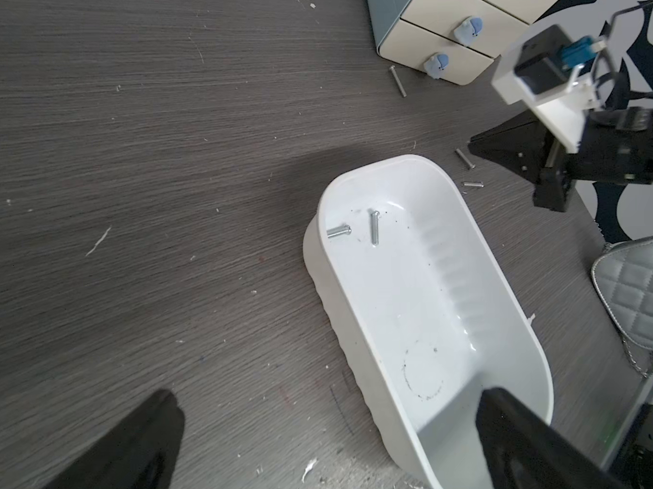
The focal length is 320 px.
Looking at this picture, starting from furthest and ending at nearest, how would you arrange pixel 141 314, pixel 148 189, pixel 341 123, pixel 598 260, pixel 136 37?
pixel 598 260 → pixel 341 123 → pixel 136 37 → pixel 148 189 → pixel 141 314

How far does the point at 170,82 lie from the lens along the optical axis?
279 millimetres

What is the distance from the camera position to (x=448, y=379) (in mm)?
317

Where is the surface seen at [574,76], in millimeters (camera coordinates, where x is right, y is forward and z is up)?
(174, 223, 111)

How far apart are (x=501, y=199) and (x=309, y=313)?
1.081 feet

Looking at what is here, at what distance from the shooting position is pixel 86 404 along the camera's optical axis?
19.7 centimetres

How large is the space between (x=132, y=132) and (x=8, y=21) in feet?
0.383

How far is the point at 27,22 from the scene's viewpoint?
23.9cm

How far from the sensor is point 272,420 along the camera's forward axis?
240mm

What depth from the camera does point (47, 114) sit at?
228 mm

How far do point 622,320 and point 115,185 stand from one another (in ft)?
2.082

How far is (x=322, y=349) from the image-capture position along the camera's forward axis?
272mm

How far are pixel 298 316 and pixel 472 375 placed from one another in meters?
0.189

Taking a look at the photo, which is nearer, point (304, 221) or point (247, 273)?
point (247, 273)

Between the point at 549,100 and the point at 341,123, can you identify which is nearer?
the point at 549,100

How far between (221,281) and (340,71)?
0.908 ft

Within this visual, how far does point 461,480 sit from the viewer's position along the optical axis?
0.258 meters

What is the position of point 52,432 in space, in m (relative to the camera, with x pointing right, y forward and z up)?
(-0.157, 0.187, -0.100)

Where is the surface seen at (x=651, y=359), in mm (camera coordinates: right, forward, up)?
(480, 490, -158)

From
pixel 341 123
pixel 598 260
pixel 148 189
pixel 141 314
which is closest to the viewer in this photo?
pixel 141 314

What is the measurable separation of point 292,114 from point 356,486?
31.3 cm

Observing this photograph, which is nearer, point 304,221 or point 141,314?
point 141,314

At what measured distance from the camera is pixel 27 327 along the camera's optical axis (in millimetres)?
194
